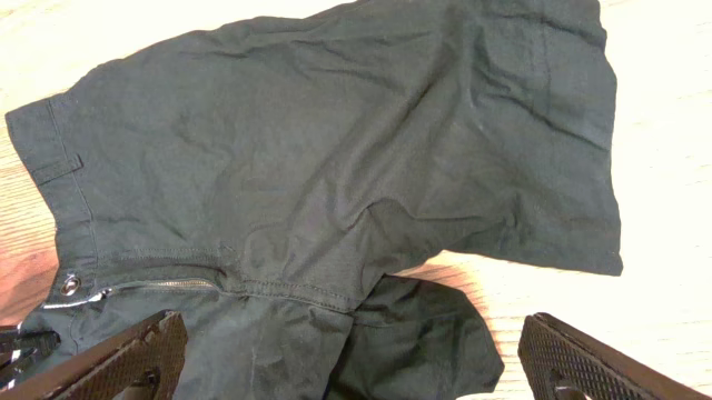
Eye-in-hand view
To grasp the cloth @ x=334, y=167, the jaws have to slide left.
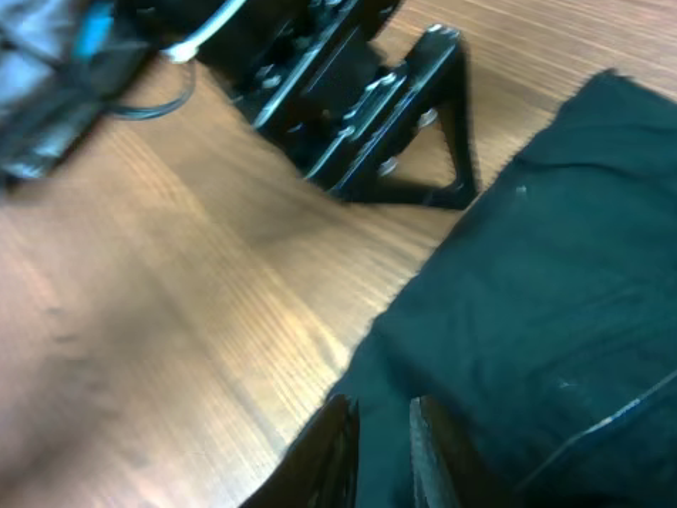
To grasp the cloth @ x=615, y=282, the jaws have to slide right.
